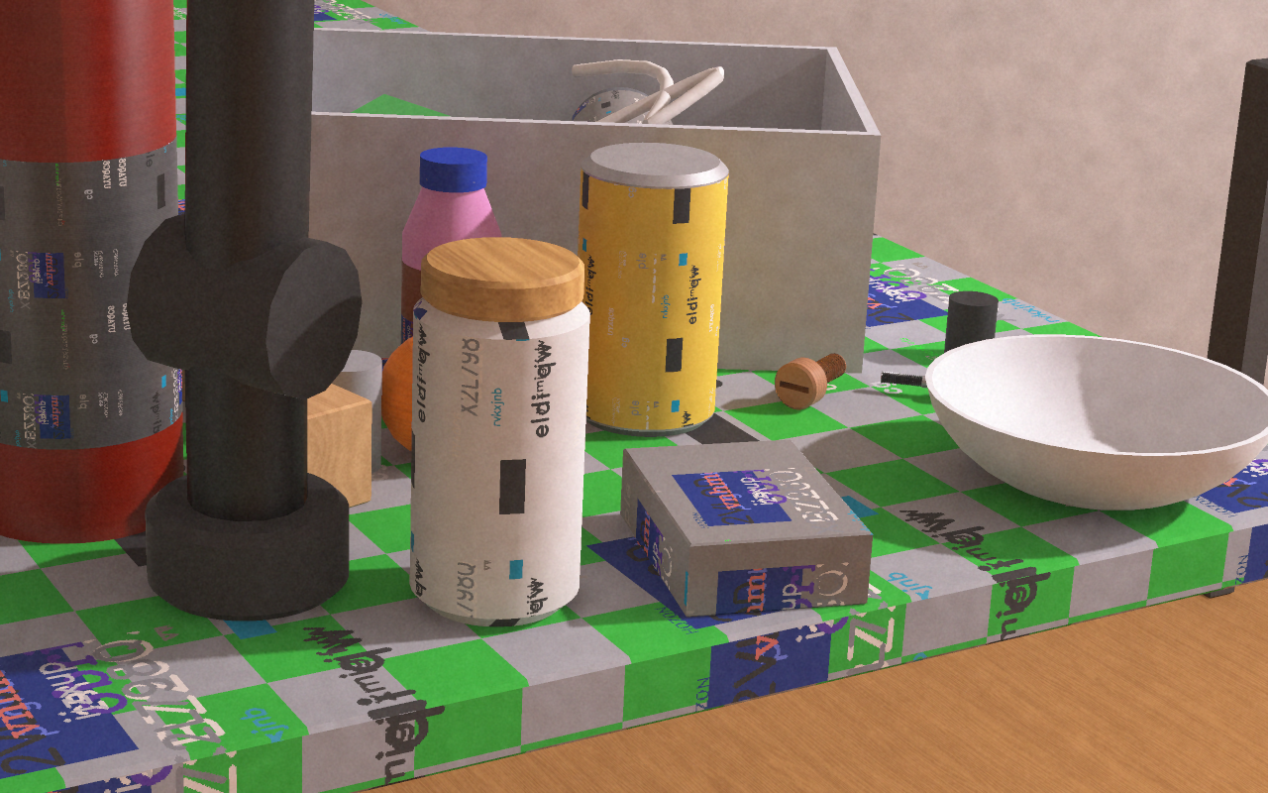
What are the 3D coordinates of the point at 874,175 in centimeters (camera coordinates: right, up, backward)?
(11.5, 10.5, -115.2)

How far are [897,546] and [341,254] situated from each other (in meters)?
0.27

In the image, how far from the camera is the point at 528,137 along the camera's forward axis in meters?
1.14

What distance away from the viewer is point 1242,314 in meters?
2.80

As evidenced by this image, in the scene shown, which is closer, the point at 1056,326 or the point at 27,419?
the point at 27,419

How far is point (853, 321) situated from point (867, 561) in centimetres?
27.1

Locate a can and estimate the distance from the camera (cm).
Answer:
[652,284], 106.3 cm

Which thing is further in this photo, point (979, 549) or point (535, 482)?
point (979, 549)

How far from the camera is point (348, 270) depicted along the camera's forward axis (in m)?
0.89

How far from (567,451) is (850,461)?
0.23m

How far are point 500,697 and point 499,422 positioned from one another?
0.321 ft

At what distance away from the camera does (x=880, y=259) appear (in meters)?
1.37

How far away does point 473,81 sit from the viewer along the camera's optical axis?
132.8 cm

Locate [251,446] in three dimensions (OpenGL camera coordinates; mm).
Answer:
(-140, -18, -885)

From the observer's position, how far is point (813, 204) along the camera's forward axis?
3.794 feet

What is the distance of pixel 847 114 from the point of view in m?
1.23

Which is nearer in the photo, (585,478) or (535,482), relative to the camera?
(535,482)

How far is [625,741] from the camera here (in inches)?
99.09
